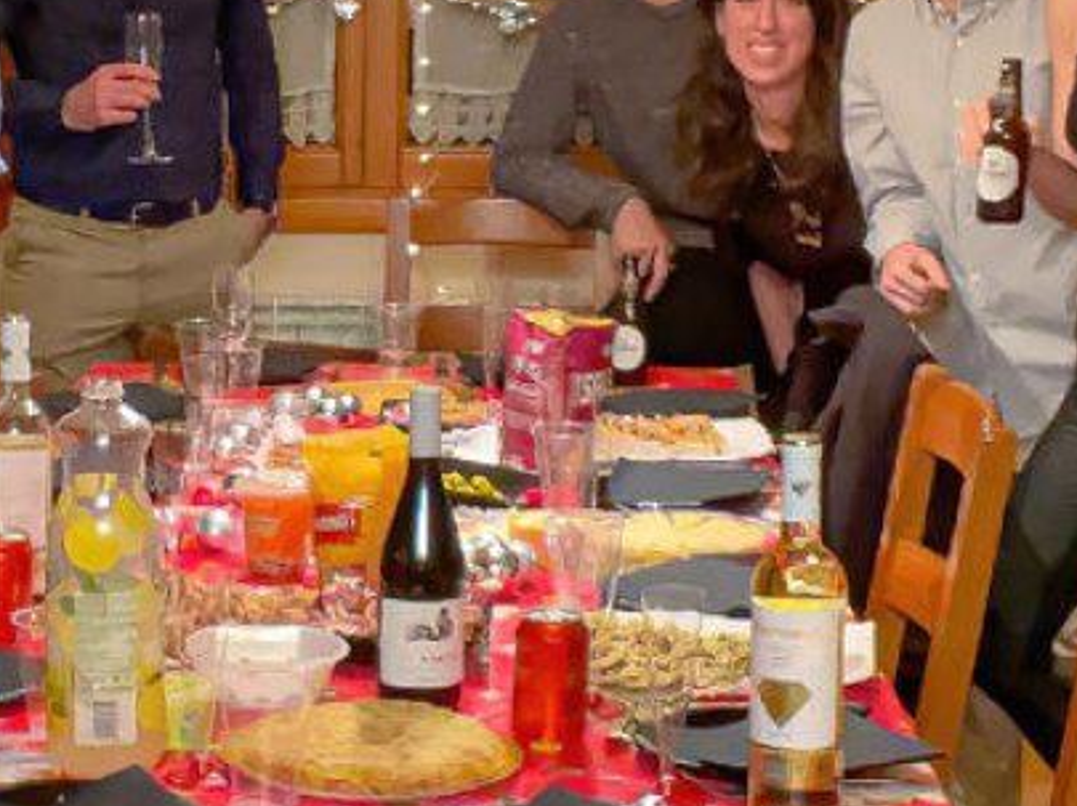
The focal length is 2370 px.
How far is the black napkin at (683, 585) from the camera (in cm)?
220.1
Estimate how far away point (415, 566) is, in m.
1.930
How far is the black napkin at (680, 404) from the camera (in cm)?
318.4
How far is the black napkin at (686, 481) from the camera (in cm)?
259.4
